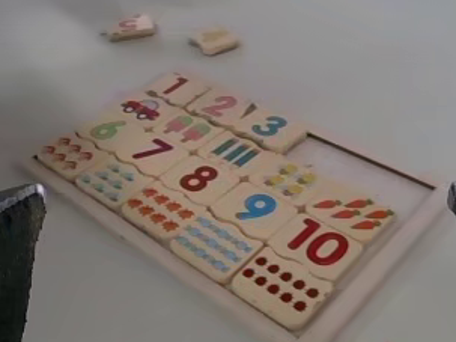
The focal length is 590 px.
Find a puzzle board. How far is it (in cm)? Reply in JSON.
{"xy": [276, 220], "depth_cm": 27.4}
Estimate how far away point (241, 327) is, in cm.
23.3
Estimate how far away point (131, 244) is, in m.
0.275
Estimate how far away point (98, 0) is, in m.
0.509
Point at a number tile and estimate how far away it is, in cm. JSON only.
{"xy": [306, 240], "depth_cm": 26.2}
